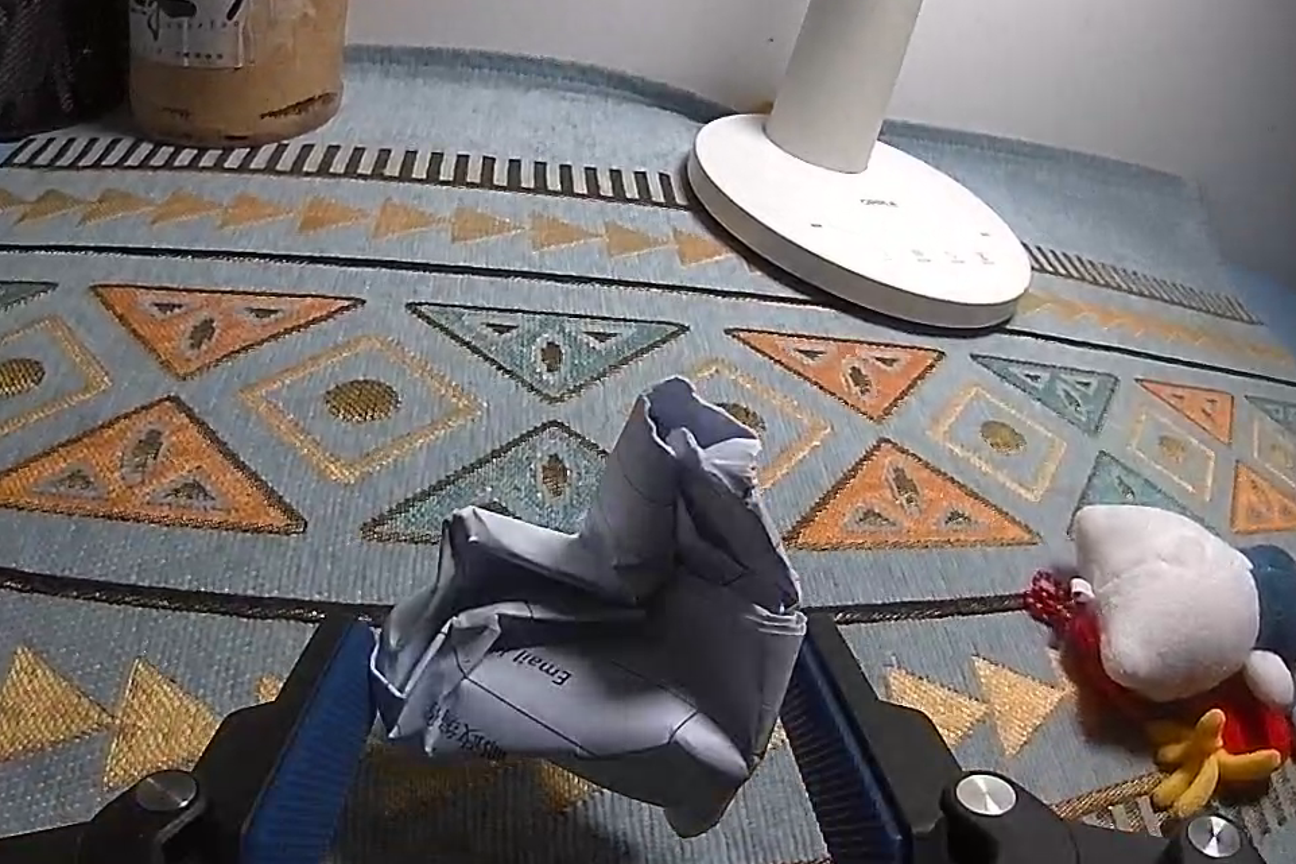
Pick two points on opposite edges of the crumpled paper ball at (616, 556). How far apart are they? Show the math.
Actual span ~ 5.6 cm
Opposite edges: (554, 765), (670, 379)
Span in pixels = sqrt((670 - 554)**2 + (765 - 379)**2) = 403 px
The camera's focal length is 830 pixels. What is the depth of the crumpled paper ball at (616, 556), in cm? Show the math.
Distance = focal length * actual span / span in pixels = 830 * 5.6 / 403 = 11.5 cm
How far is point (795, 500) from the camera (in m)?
0.208
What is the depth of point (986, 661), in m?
0.177
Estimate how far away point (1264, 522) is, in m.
0.243
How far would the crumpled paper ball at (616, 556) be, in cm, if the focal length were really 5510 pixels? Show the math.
Distance = focal length * actual span / span in pixels = 5510 * 5.6 / 403 = 76.6 cm
